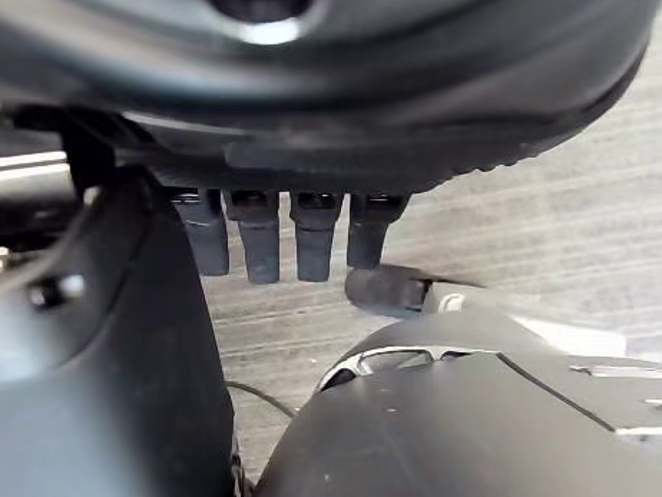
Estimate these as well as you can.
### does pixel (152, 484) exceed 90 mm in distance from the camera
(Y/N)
N

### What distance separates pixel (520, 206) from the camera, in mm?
I'd estimate 566 mm.

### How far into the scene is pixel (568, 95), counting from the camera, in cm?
Around 7 cm.

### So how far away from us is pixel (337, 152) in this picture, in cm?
Close to 7 cm.

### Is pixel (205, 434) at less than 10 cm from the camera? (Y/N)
Y

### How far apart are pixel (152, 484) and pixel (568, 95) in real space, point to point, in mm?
It's about 82 mm.

